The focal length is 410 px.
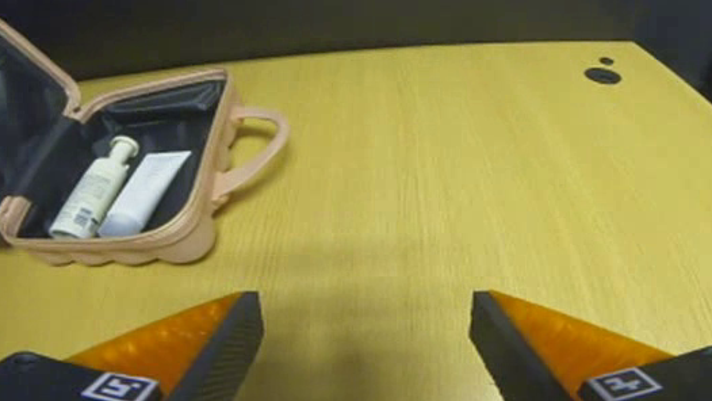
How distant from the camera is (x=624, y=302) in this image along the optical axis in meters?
0.262

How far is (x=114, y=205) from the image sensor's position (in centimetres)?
37.3

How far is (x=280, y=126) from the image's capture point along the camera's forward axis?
40.1cm

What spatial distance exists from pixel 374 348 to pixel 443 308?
0.200ft

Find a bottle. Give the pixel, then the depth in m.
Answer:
[94,186], 0.382 m

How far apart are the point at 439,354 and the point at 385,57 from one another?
0.483 meters

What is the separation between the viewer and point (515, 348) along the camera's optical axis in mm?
104

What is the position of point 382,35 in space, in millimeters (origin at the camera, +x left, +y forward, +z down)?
(-40, 574, -280)

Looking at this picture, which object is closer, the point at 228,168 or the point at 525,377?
the point at 525,377

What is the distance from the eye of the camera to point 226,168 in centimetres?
39.8

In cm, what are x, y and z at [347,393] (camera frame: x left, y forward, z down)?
(0.6, 24.8, 14.9)

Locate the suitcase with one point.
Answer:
(54, 144)

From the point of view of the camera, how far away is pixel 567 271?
0.295 m

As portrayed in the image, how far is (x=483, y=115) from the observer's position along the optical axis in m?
0.455

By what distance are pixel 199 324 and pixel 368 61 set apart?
536 mm

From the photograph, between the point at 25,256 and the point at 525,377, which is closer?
the point at 525,377

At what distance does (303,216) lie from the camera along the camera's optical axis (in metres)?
0.370

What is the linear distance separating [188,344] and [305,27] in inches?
22.17

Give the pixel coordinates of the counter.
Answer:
(463, 190)

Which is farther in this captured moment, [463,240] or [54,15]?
[54,15]
